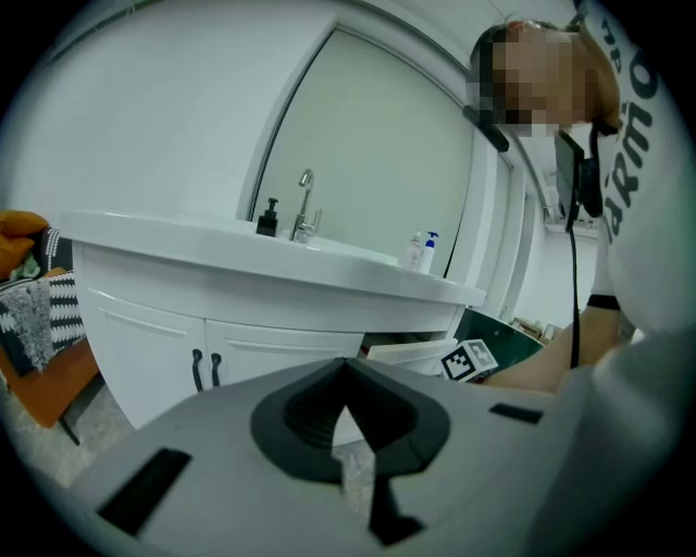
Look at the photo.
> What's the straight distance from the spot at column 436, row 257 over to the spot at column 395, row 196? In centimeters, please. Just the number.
63.4
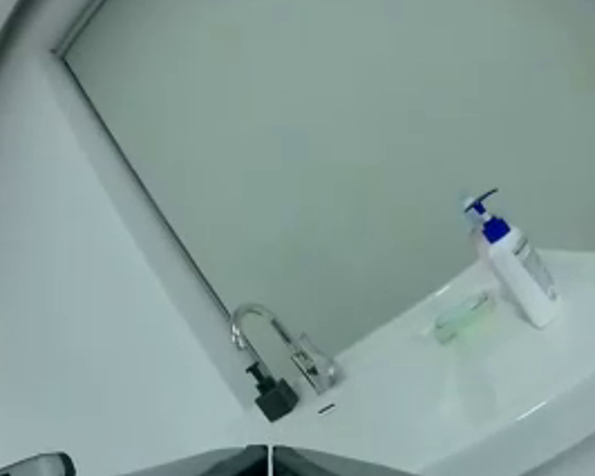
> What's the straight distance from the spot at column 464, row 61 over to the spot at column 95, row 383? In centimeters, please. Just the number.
155.7
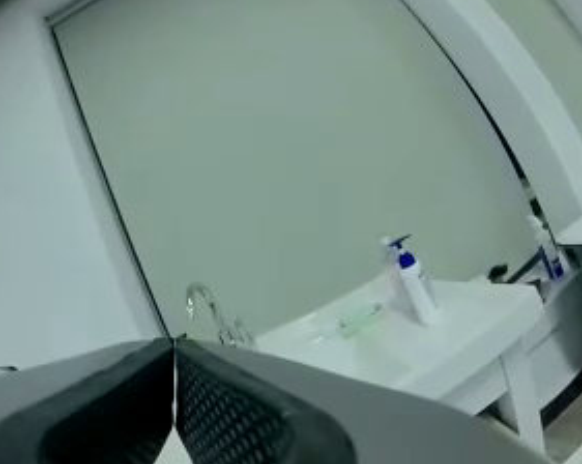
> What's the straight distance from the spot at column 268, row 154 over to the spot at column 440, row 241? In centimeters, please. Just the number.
75.3
